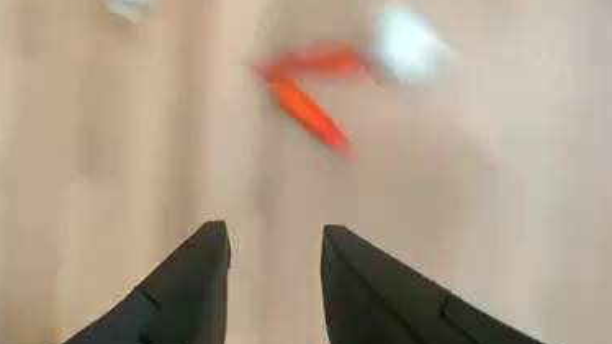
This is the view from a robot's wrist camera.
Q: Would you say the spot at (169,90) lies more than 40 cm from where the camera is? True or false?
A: false
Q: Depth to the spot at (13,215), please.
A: The spot at (13,215) sits about 13.1 in away.
